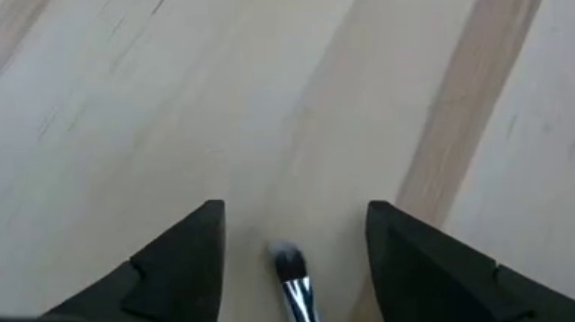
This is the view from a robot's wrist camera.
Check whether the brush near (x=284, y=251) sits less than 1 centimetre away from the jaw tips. no
